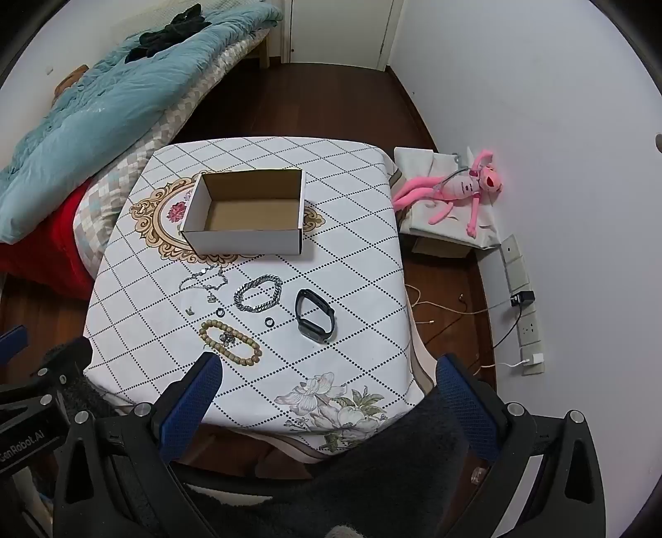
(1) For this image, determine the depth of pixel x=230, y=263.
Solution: approximately 15.2 in
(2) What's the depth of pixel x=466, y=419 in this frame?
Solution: approximately 3.0 in
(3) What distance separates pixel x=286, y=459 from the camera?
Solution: approximately 19.1 in
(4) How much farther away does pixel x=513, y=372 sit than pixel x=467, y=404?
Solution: approximately 21.6 in
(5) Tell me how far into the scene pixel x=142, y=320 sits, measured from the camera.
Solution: approximately 13.1 in
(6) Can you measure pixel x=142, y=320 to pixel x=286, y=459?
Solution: approximately 17.2 in
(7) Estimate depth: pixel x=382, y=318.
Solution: approximately 14.7 in
